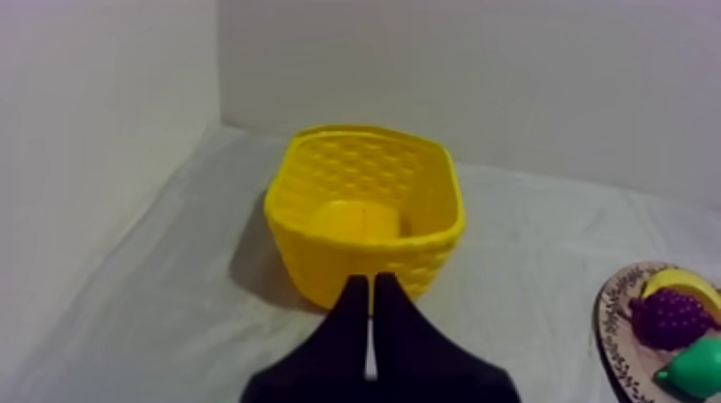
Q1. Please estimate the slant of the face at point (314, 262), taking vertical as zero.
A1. 8 deg

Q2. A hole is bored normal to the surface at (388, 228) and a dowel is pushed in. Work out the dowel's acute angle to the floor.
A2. 90 deg

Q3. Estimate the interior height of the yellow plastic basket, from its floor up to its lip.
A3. 11.3 centimeters

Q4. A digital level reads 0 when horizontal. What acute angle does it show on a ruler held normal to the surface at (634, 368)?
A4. 81 deg

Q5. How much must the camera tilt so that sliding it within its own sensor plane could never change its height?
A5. 55 deg

